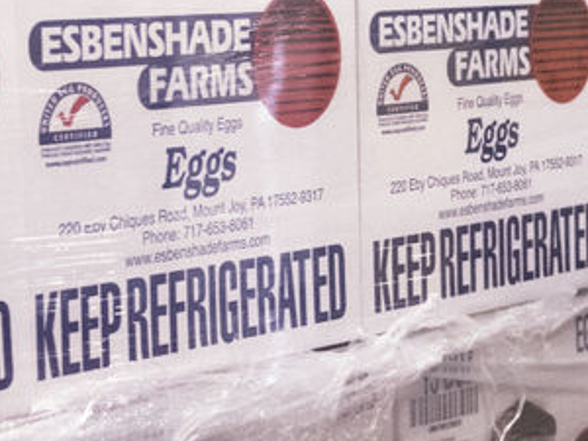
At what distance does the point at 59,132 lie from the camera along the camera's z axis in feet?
4.56

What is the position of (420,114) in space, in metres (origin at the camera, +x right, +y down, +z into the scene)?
(0.12, -0.10, 1.70)

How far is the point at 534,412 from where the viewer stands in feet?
6.00

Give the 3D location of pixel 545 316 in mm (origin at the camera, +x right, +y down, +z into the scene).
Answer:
(264, 100, 1809)

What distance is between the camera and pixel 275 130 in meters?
1.57

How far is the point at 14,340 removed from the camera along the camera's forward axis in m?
1.38

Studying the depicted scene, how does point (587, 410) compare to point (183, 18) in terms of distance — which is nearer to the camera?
point (183, 18)

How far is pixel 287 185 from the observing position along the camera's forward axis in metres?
1.58

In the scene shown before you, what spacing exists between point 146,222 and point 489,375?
0.47 metres

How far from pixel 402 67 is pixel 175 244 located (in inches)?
12.9

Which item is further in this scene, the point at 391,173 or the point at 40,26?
the point at 391,173

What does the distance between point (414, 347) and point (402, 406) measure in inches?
2.4

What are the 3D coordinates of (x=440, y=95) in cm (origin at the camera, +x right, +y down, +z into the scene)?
(15, -13, 172)

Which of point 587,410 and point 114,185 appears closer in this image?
point 114,185

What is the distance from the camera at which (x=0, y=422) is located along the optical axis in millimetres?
1373

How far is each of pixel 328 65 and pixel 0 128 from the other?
371 mm

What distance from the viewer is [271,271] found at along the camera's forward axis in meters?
1.57

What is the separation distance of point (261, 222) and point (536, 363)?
0.41m

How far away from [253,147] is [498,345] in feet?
1.25

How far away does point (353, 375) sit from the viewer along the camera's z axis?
63.2 inches

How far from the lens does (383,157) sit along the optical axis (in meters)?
1.67
